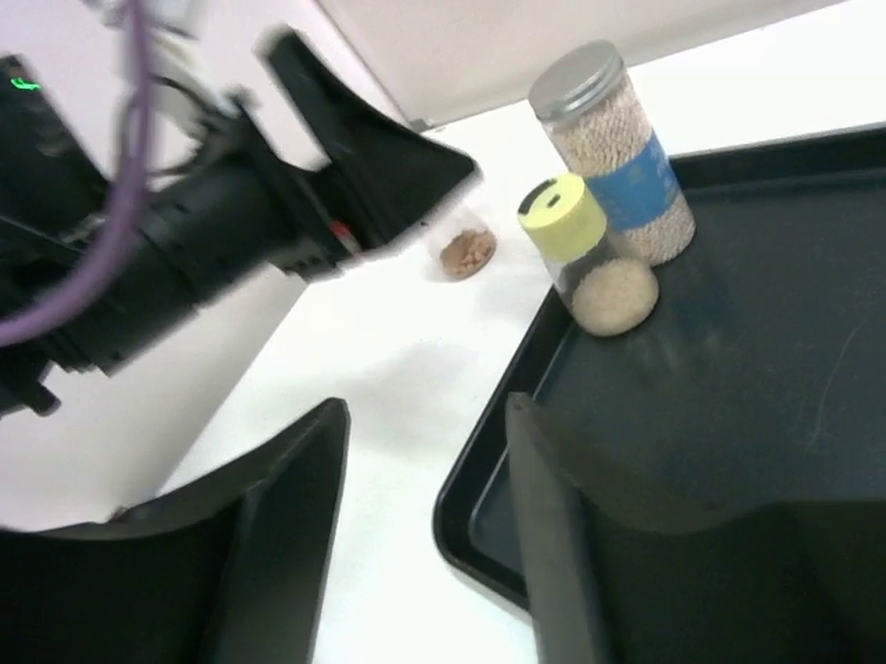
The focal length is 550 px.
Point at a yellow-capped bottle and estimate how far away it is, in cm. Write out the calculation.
Location: (607, 287)
Opposite edges: (542, 182), (633, 326)
Span in pixels = √((633 − 542)² + (326 − 182)²) = 170 px
Real span ≈ 11.5 cm
Distance from the camera = focal length × real span ÷ span in pixels = 550 × 11.5 ÷ 170 = 37.2 cm
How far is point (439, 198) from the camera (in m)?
0.282
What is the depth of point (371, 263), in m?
0.694
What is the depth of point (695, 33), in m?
0.559
